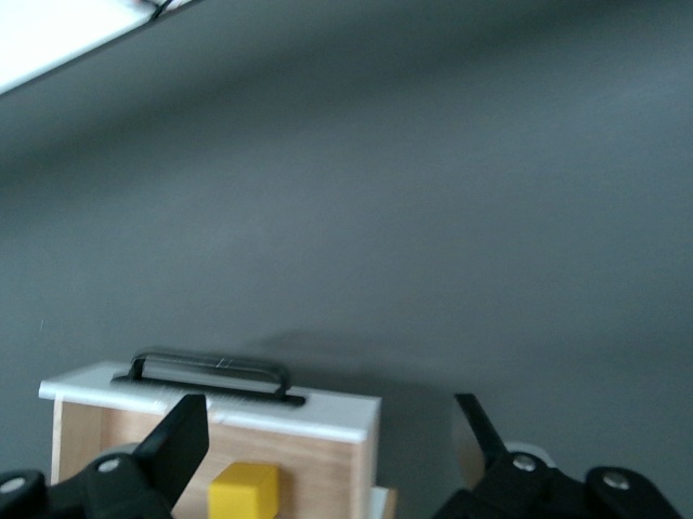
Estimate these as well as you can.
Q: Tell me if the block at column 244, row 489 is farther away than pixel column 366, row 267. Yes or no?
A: No
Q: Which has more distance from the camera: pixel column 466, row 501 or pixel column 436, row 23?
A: That would be pixel column 436, row 23.
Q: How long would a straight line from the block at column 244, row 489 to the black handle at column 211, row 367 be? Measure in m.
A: That's roughly 0.117 m.
